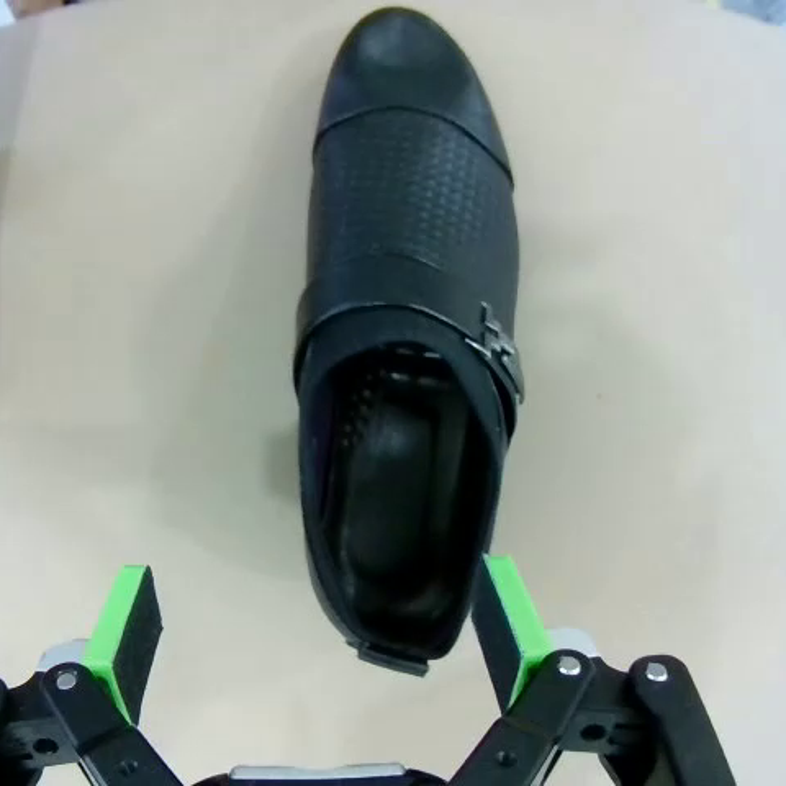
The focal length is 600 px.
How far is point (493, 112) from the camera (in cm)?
23.5
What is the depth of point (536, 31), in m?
0.24
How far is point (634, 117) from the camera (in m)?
0.24
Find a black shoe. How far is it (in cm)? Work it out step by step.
Pixel: (408, 377)
Edges: (298, 340), (511, 340)
Size in the image = 511 − 298 = 213 px
True size ≈ 7.3 cm
Depth = focal length × true size / size in the image = 600 × 7.3 / 213 = 20.6 cm
